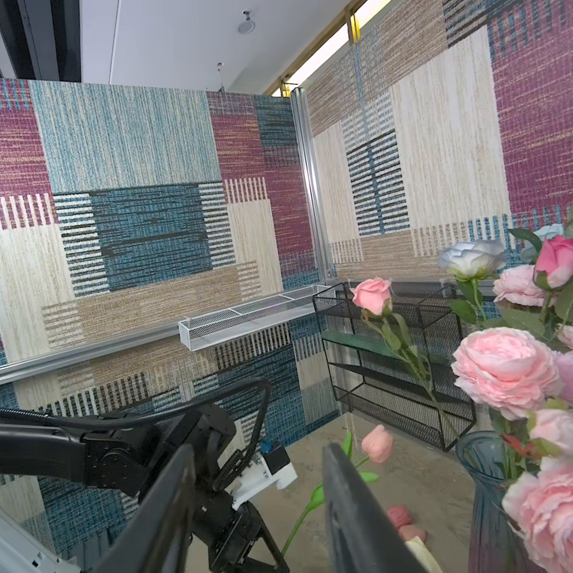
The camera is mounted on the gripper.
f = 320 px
> fingertips—the bloom at pixel (504, 366) distance?
1. 7.2 inches 2. 10.7 inches
2.
